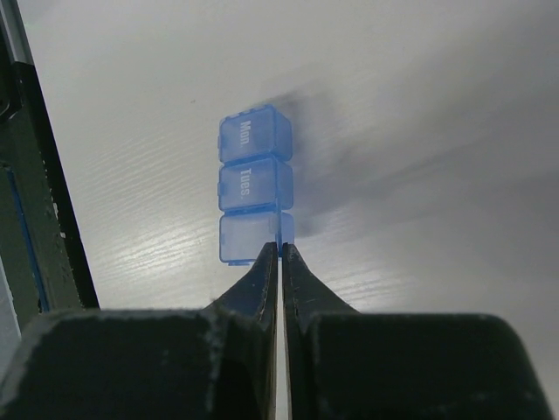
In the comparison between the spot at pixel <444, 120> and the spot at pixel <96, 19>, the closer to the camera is the spot at pixel <444, 120>.
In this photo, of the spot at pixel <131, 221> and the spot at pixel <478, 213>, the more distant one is the spot at pixel <131, 221>.
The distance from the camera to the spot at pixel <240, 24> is 0.215 m.
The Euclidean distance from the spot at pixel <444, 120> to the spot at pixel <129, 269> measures 0.259 m.
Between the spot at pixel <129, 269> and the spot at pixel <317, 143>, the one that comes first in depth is the spot at pixel <317, 143>.
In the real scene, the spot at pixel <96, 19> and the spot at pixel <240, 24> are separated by 0.145 m, point to point.
